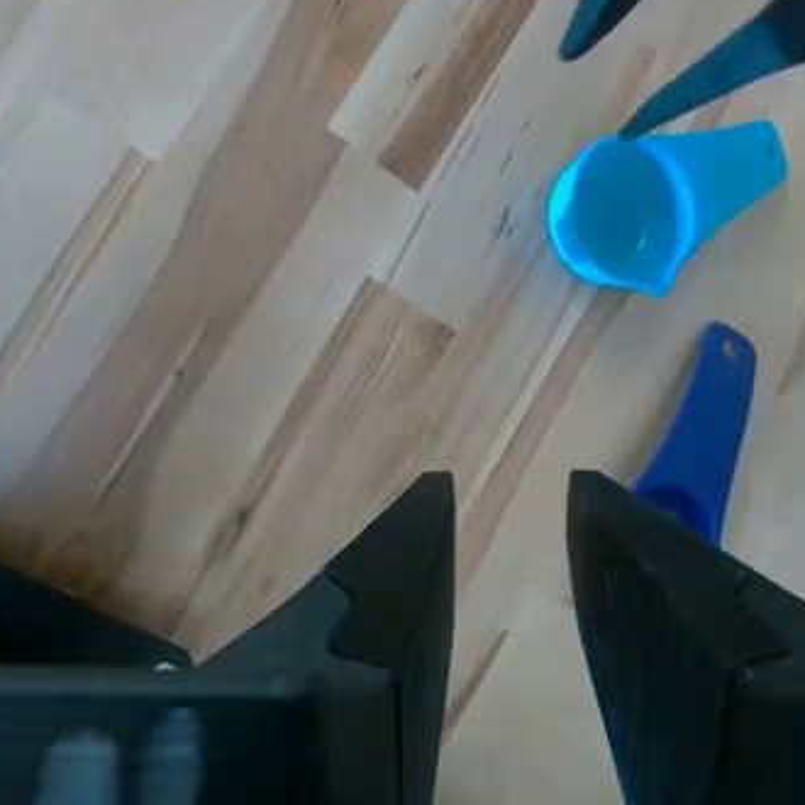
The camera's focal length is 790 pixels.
Relative to the camera, the separate blue cup sits at a depth of 31.5 centimetres.
The separate blue cup measures 5.6 centimetres across.
